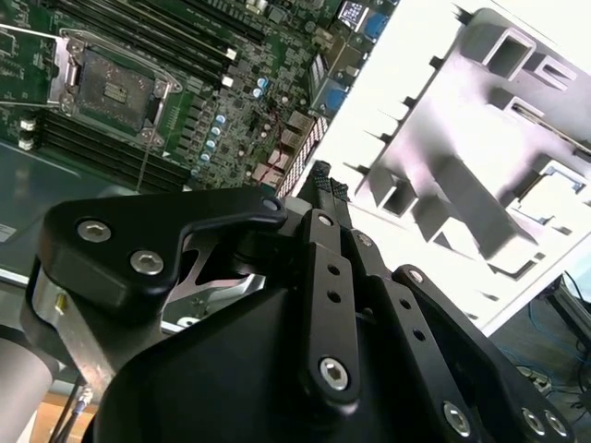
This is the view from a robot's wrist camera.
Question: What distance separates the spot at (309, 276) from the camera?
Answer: 8.7 cm

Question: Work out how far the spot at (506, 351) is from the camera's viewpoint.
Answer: 180.4 cm

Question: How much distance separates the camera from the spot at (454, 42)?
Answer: 31.3 cm

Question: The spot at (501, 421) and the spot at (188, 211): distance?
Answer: 8.6 cm

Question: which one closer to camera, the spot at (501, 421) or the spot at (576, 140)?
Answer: the spot at (501, 421)

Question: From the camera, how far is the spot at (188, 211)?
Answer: 9.4 cm

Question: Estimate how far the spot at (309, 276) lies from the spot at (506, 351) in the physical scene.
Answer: 211.3 cm

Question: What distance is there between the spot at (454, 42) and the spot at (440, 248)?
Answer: 22.8 cm

